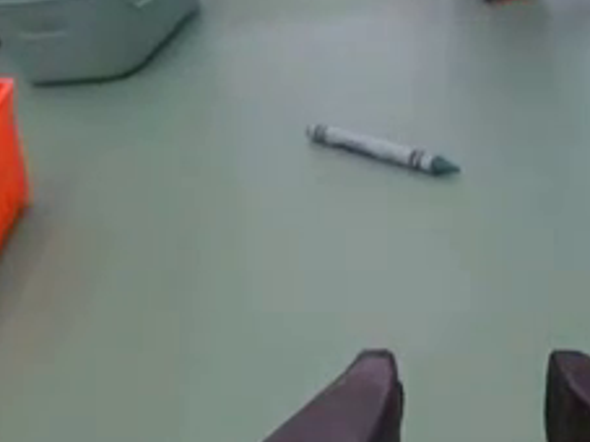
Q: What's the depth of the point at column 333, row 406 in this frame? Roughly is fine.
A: It's about 9 cm away.
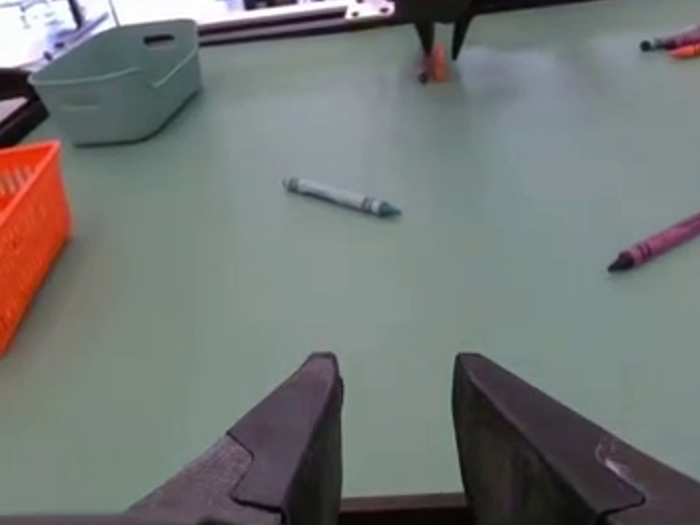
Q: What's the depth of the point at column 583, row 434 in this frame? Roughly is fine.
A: It's about 7 cm away.
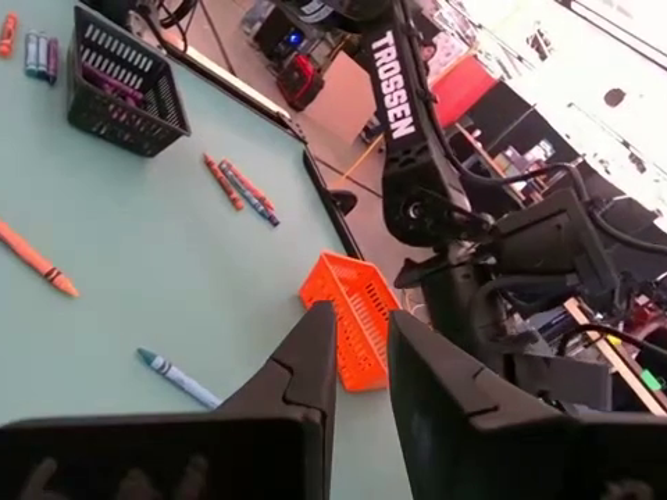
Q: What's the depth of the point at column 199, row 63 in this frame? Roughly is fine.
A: It's about 72 cm away.
